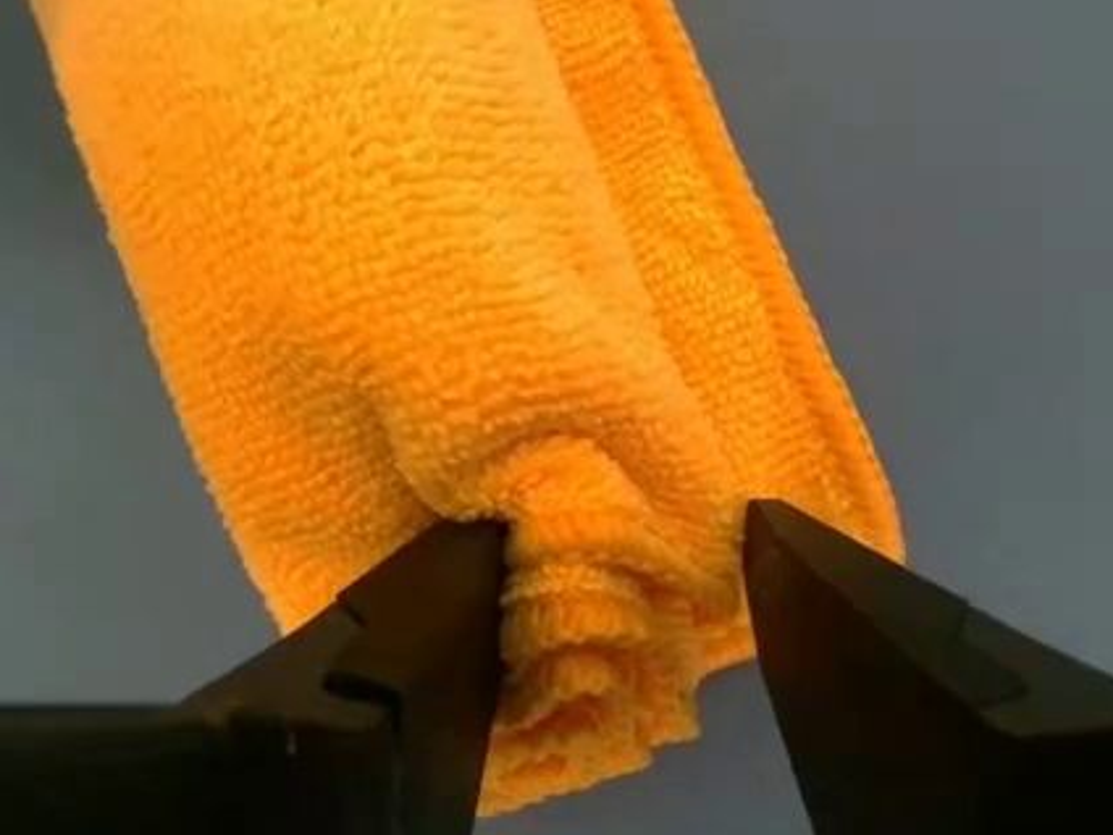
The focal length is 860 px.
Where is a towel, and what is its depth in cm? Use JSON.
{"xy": [481, 329], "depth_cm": 9.1}
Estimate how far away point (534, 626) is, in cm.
9.0
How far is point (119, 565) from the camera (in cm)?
12.2
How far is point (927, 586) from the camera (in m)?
0.078
